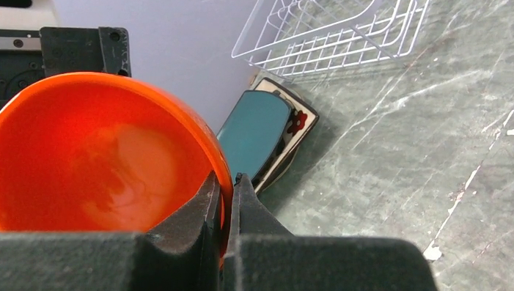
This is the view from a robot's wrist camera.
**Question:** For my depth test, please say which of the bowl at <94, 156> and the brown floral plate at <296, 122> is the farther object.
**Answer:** The brown floral plate is further away.

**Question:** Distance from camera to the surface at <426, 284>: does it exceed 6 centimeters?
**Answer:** No.

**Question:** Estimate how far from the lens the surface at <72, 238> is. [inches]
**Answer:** Estimated at 1.3 inches.

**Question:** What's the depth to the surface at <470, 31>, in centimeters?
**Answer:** I'd say 35.5 centimeters.

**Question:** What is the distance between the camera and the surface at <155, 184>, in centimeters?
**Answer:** Looks like 16.2 centimeters.

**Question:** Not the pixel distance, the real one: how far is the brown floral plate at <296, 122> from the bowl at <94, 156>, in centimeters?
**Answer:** Roughly 35.1 centimeters in a straight line.

